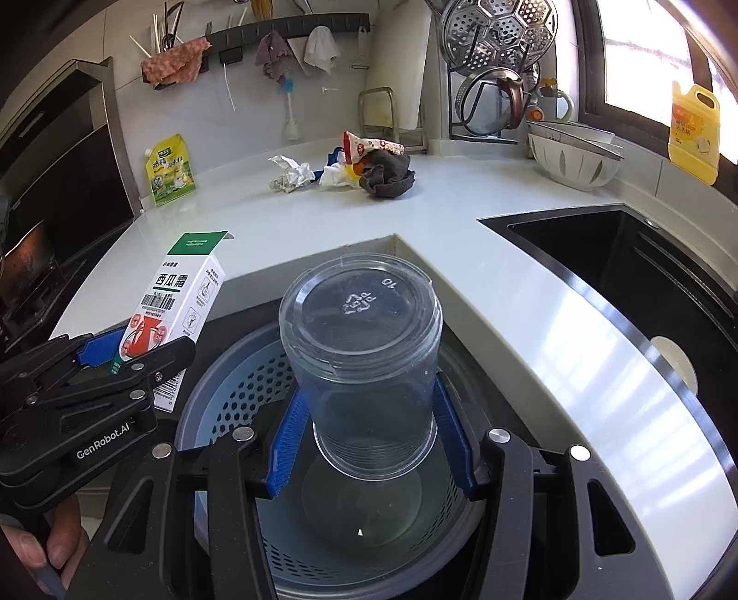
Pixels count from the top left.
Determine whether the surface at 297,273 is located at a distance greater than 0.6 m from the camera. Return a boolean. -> false
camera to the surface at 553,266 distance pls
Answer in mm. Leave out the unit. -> 207
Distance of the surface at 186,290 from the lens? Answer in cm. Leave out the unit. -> 14.3
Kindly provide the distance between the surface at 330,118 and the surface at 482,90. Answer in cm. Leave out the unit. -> 41.8
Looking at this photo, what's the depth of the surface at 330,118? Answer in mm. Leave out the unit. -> 636
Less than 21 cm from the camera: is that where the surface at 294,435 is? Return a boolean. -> true
